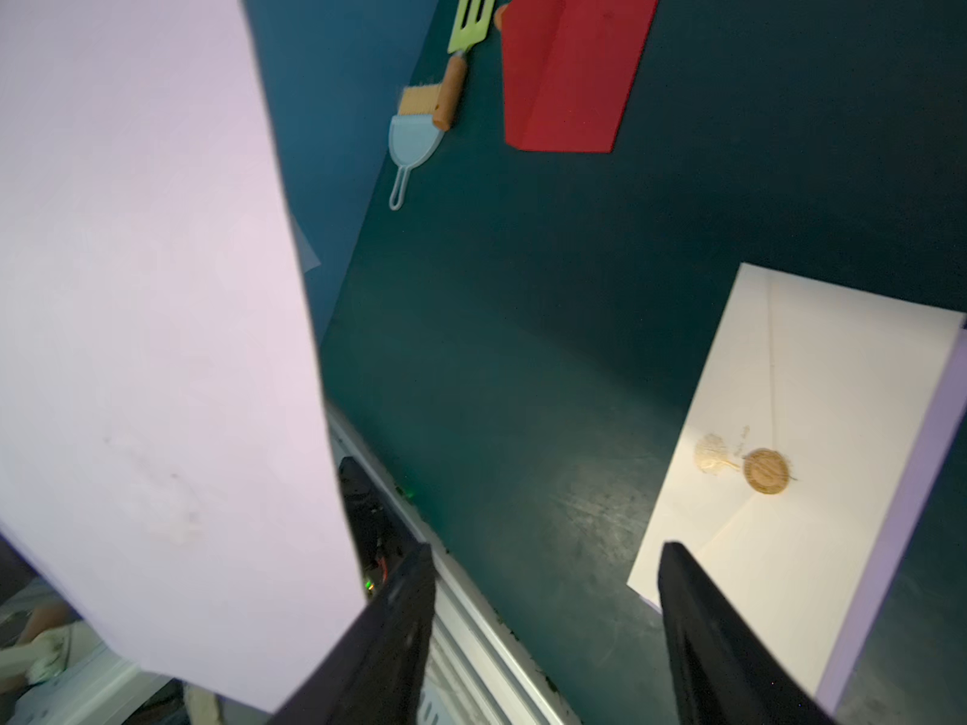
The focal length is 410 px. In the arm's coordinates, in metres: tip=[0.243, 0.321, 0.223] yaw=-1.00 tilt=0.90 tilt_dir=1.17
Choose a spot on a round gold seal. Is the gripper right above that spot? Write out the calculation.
Round gold seal: at (764, 466)
Spot straight below the gripper: (728, 492)
Offset right in the picture ≈ 0.022 m
Offset up in the picture ≈ 0.016 m
Picture right, in the arm's axes = (cos(yaw), sin(yaw)) = (cos(-1.00), sin(-1.00)) = (0.540, -0.841)
Picture up, in the arm's axes = (-sin(yaw), cos(yaw)) = (0.841, 0.540)
Move = offset right · picture right + offset up · picture up = 0.022 · (0.540, -0.841) + 0.016 · (0.841, 0.540) = (0.025, -0.010) m
Goal = tip + move = (0.243, 0.321) + (0.025, -0.010) = (0.268, 0.311) m
Distance to move = √(0.025² + (-0.010)²) = 0.027 m
Lined up (within 0.02 m)? 0.027 ≥ 0.02, so no
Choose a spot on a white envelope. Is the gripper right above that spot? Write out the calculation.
White envelope: at (825, 364)
Spot straight below the gripper: (728, 492)
Offset right in the picture ≈ 0.060 m
Offset up in the picture ≈ 0.072 m
Picture right, in the arm's axes = (cos(yaw), sin(yaw)) = (cos(-1.00), sin(-1.00)) = (0.540, -0.841)
Picture up, in the arm's axes = (-sin(yaw), cos(yaw)) = (0.841, 0.540)
Move = offset right · picture right + offset up · picture up = 0.060 · (0.540, -0.841) + 0.072 · (0.841, 0.540) = (0.093, -0.012) m
Goal = tip + move = (0.243, 0.321) + (0.093, -0.012) = (0.336, 0.309) m
Distance to move = √(0.093² + (-0.012)²) = 0.094 m
Lined up (within 0.02 m)? 0.094 ≥ 0.02, so no
